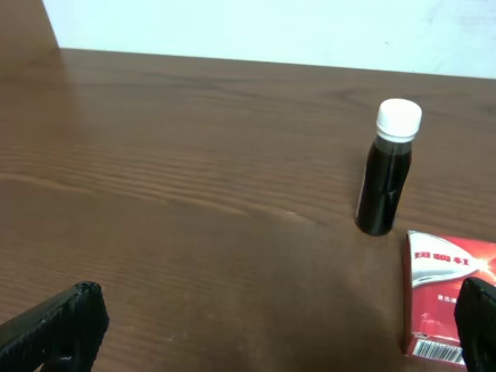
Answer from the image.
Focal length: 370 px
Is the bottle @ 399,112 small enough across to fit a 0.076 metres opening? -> Yep
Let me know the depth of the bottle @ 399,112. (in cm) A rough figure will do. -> I'd estimate 25 centimetres.
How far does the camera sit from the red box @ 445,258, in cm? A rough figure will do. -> Roughly 26 centimetres from the viewpoint.
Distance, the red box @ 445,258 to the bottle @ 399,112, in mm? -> Looks like 107 millimetres.
